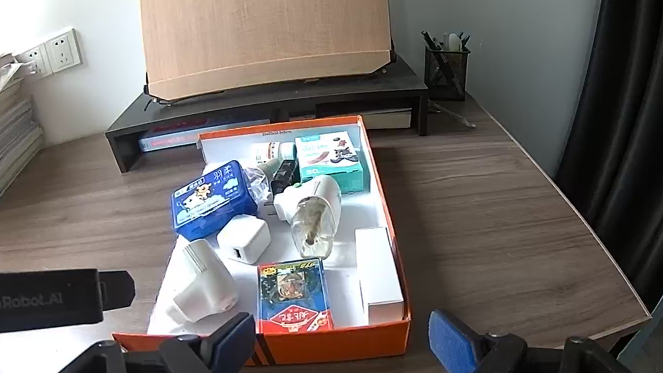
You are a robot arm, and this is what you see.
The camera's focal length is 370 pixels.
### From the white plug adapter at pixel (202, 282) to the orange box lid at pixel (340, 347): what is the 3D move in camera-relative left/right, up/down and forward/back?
right by 111 mm / down by 42 mm / back by 24 mm

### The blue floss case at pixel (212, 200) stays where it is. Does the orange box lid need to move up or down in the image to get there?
up

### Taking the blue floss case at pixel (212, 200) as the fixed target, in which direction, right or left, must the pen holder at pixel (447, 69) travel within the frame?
left

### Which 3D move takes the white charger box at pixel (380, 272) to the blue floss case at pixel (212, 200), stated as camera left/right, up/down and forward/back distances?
left by 161 mm / up by 61 mm / forward by 101 mm

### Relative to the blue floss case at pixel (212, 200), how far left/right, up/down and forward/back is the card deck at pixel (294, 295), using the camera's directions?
right by 94 mm / down by 84 mm / back by 64 mm

